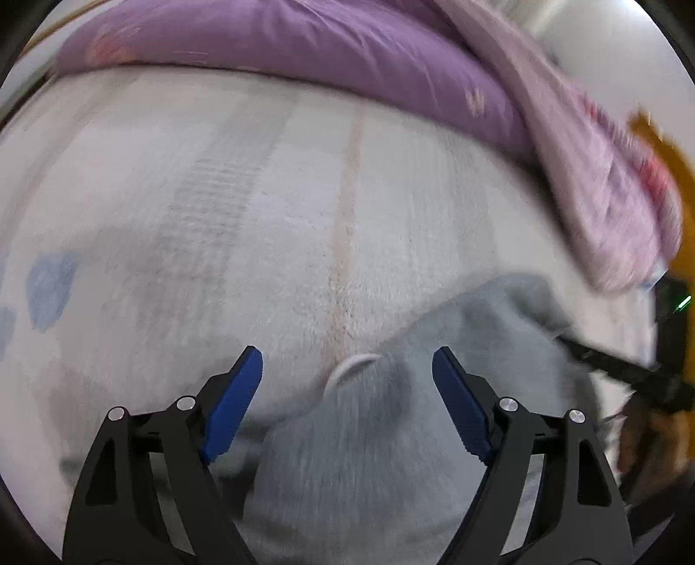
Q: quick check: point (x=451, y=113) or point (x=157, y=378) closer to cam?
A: That would be point (x=157, y=378).
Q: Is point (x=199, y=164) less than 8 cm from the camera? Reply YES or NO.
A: NO
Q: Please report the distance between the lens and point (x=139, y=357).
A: Around 9.9 cm.
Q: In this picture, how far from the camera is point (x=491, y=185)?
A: Around 27.4 cm.
